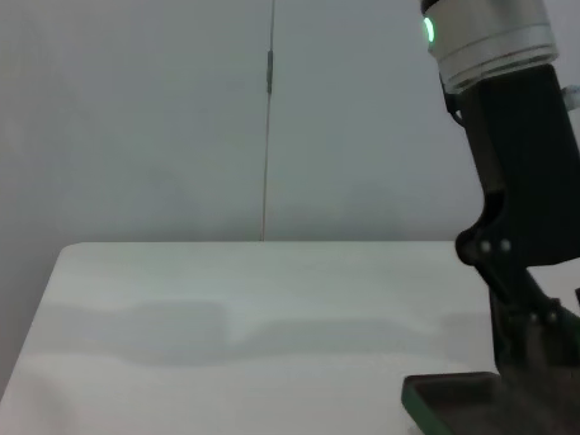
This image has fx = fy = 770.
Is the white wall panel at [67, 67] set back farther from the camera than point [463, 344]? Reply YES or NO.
YES
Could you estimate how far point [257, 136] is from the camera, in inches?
32.5 inches
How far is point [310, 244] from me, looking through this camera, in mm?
847 millimeters
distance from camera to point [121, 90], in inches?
30.7 inches
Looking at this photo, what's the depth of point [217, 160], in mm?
826 millimeters
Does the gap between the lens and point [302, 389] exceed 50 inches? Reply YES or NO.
NO
